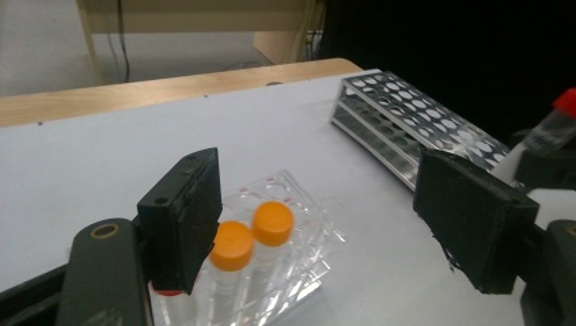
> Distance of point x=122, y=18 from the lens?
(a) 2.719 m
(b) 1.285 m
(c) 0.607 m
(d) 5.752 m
(b)
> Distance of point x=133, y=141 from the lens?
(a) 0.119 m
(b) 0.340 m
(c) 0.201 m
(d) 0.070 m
(b)
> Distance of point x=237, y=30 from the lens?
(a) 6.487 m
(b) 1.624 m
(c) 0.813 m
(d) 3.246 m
(b)
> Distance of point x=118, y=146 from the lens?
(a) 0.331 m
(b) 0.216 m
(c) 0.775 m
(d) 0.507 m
(a)
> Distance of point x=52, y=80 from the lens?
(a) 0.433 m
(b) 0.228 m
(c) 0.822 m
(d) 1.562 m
(d)
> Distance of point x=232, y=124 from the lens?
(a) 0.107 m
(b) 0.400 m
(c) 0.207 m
(b)
